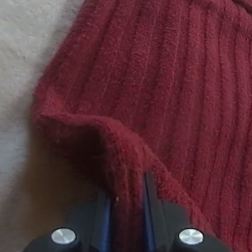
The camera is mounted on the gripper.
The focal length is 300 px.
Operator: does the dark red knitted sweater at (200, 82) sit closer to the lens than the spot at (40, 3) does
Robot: No.
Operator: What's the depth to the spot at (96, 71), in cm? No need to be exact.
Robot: 18
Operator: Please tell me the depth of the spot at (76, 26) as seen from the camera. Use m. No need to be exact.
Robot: 0.18
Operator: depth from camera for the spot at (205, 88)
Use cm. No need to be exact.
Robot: 23
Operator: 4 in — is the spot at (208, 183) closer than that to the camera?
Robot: No.
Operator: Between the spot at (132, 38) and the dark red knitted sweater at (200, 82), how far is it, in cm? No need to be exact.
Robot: 7
